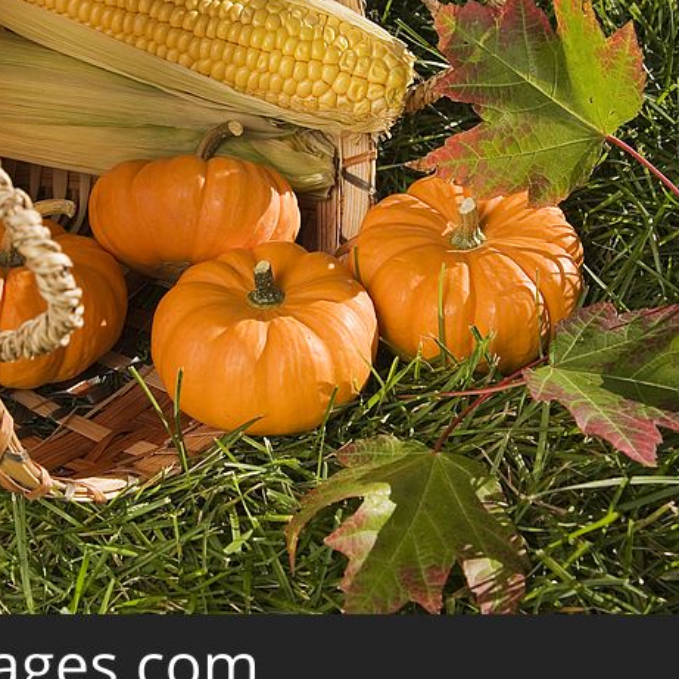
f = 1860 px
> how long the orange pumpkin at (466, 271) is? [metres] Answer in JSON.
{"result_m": 0.087}
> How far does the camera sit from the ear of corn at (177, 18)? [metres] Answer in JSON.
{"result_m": 0.697}
